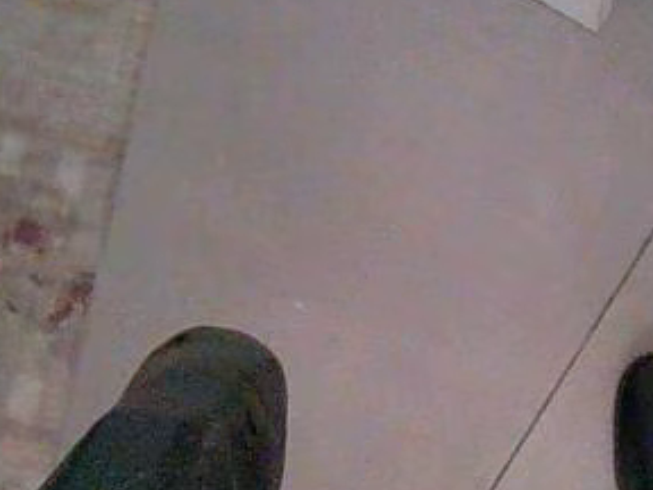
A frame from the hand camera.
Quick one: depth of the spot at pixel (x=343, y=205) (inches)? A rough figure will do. 26 inches
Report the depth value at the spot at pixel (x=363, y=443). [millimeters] 649 millimeters
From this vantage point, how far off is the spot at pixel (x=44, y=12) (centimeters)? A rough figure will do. 72 centimeters
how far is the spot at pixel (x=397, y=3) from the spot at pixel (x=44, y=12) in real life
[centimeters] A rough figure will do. 26 centimeters
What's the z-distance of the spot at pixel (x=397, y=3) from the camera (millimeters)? 651 millimeters
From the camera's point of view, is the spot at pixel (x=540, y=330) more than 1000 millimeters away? no
